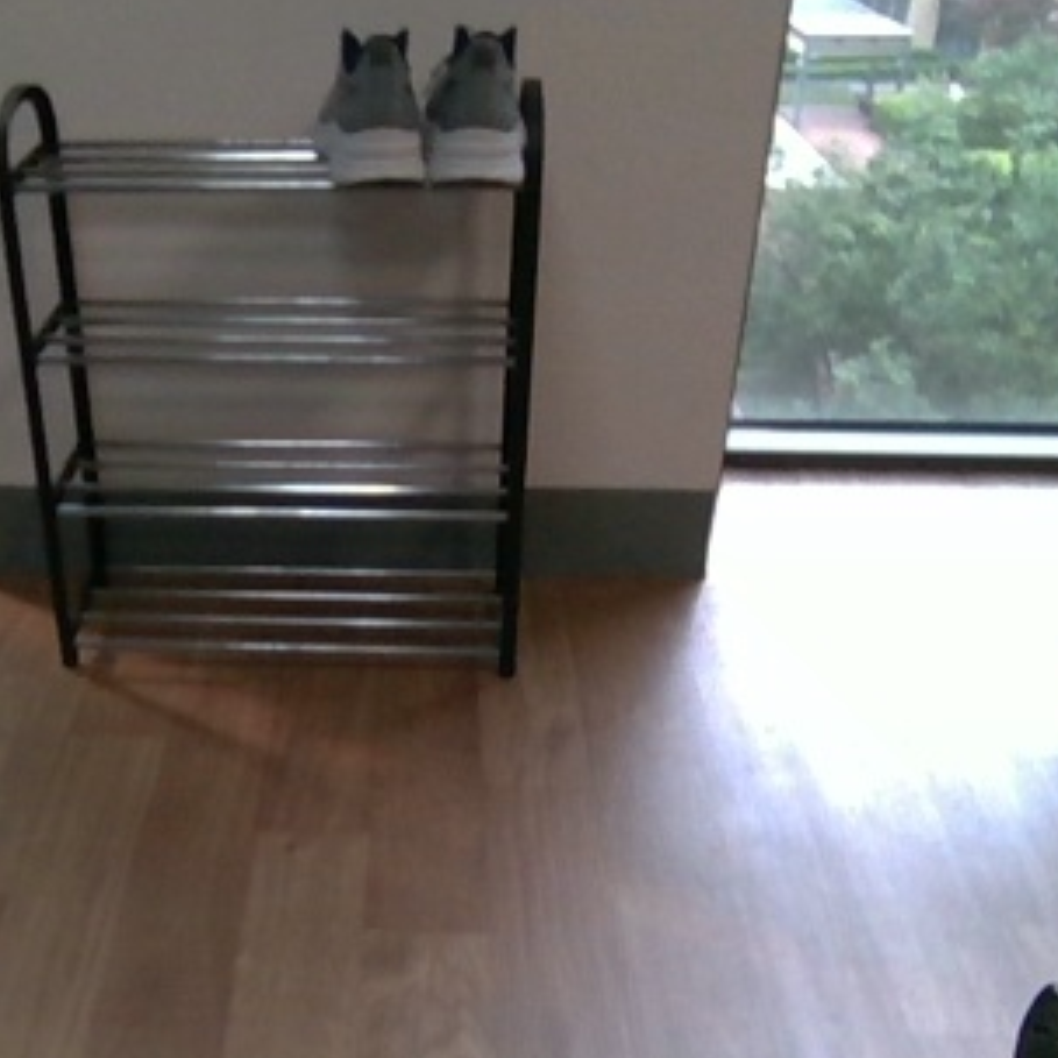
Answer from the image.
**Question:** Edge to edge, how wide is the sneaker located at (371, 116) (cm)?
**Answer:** 8.3 cm.

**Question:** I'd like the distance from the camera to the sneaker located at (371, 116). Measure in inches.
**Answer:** 47.7 in.

